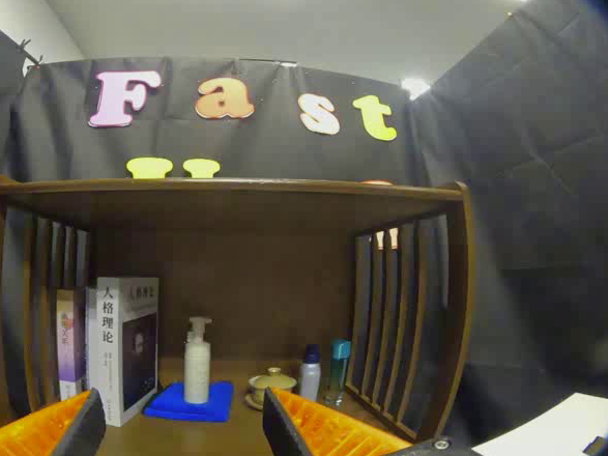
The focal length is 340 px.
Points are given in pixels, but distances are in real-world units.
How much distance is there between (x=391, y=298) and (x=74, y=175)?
105.8 cm

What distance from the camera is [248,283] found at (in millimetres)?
638

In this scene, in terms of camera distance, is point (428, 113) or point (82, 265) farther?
point (428, 113)

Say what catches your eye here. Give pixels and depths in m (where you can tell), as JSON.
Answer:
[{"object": "pump bottle", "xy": [197, 361], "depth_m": 0.490}, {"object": "top board", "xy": [225, 193], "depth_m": 0.330}, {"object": "lidded cup", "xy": [274, 380]}]

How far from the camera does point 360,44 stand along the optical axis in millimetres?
2345

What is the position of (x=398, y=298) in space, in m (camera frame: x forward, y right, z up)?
(0.496, 0.150, -0.116)

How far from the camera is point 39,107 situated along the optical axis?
3.081 feet

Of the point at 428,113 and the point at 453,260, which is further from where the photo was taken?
the point at 428,113

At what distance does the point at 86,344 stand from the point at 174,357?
0.686 ft

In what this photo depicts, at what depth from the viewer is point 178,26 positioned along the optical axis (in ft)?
6.712

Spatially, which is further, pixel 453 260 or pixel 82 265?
pixel 82 265

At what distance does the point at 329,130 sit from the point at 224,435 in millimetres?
1260

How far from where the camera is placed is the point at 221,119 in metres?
1.210

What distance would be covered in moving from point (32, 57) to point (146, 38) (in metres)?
1.399

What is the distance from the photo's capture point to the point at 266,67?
4.429 feet

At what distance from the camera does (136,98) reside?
1.112 metres

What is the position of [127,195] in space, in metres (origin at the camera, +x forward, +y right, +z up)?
(0.312, -0.177, 0.041)

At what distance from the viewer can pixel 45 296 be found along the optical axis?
36.1cm
